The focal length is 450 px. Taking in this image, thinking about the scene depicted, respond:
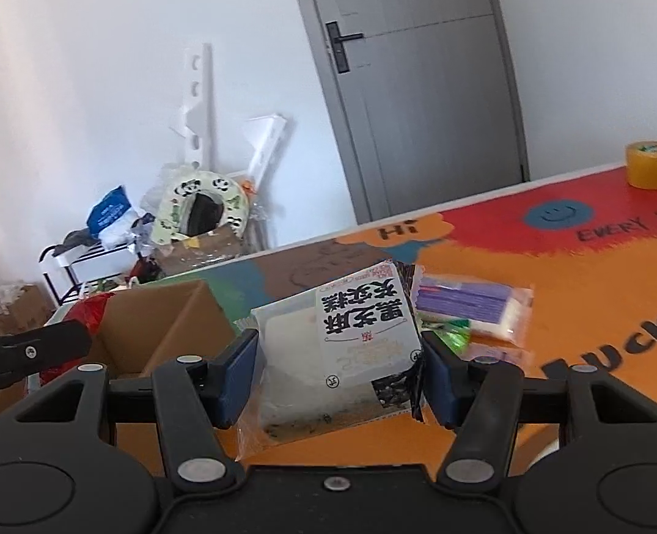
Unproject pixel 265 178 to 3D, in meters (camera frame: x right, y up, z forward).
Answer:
(-0.284, 0.395, 2.021)

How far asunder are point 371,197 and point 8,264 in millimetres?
2137

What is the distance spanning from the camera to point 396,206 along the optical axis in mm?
2102

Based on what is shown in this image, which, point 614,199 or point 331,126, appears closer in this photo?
point 614,199

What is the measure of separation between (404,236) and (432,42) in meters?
1.536

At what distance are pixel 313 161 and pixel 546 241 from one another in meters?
1.611

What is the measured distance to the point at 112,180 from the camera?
2031mm

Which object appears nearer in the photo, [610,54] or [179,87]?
[610,54]

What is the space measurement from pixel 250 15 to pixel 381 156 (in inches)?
33.66

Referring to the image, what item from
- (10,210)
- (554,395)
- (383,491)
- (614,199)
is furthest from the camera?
(10,210)

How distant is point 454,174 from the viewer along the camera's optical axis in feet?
6.686

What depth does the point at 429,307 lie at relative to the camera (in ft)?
1.289

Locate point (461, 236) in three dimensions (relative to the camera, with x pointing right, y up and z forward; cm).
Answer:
(16.6, 3.6, 55.3)

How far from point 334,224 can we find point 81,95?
1.386 metres

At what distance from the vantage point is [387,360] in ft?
0.393

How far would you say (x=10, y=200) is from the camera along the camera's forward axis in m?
2.077

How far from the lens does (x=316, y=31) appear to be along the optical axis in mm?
1752

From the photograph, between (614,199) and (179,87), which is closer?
(614,199)

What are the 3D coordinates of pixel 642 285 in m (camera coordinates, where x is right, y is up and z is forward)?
(0.290, -0.022, 0.353)

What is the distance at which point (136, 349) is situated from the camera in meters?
0.425

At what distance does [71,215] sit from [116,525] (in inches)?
97.17

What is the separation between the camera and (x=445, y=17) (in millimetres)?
1722

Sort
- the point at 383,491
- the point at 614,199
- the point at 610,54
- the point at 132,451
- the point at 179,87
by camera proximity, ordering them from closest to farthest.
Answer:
the point at 383,491 → the point at 132,451 → the point at 614,199 → the point at 610,54 → the point at 179,87
